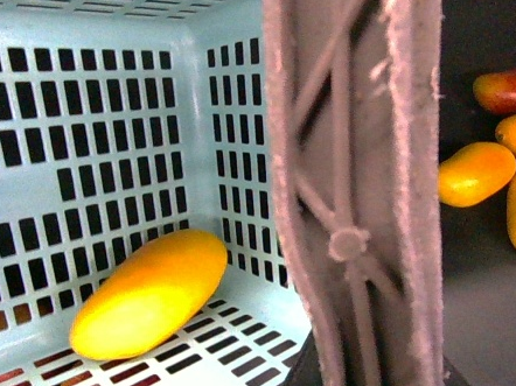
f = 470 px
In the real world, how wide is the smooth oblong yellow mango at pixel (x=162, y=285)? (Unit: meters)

0.053

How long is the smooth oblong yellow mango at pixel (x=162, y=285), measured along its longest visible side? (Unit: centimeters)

10.8

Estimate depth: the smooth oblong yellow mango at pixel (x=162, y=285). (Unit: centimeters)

28.8

